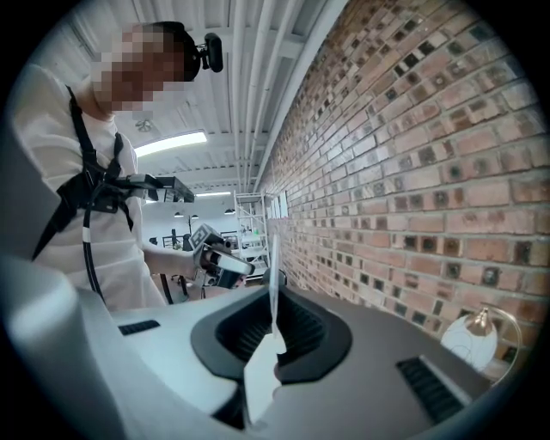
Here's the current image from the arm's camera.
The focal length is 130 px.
Estimate the camera's range to point (x=384, y=267). No need to be exact. 0.4 metres.
distance point (x=288, y=103) and point (x=238, y=217)
No need to be exact. 2.2 metres.
Depth to point (x=278, y=187), please. No need to be exact. 1.7 metres.
Going by depth from the camera, is point (x=288, y=103) the nearer one relative to point (x=276, y=176)? (Y/N) Y.
Work out how far point (x=269, y=216) is from the camera's viewpoint. No need to be exact. 2.4 metres.
Estimate the camera's range to point (x=238, y=217). No need to be exact. 2.7 metres.
